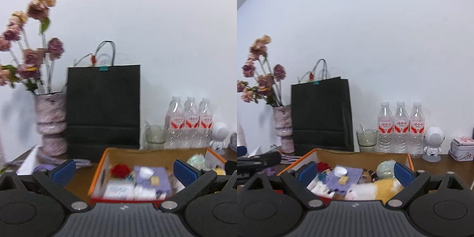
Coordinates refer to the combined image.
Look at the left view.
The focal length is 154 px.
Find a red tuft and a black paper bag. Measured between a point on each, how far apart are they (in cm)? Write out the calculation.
Red tuft: at (120, 170), depth ≈ 40.9 cm
Black paper bag: at (103, 110), depth ≈ 49.5 cm
Offset across the image ≈ 18.0 cm
Depth offset = 49.5 - 40.9 = 8.6 cm
Straight-line distance = √(offset across the image² + depth offset²) = √(18.0² + 8.6²) = 19.9 cm
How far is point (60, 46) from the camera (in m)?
0.41
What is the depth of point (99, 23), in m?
0.53
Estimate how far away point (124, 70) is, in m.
0.47
